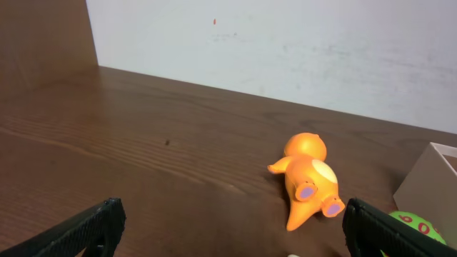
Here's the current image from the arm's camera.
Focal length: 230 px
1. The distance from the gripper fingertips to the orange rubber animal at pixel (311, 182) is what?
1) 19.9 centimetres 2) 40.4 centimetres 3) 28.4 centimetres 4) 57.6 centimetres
1) 19.9 centimetres
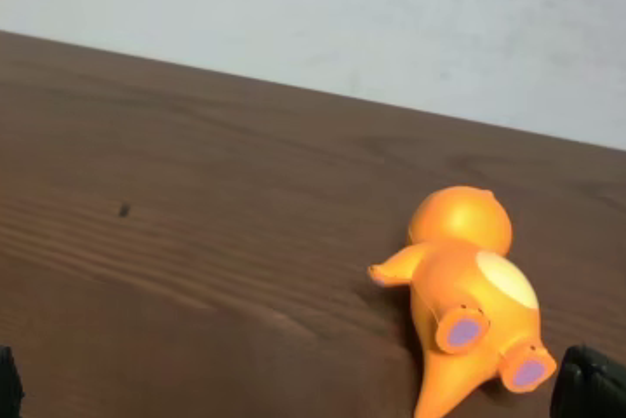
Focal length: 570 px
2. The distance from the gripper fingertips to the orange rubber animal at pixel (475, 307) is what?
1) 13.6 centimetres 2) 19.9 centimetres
2) 19.9 centimetres
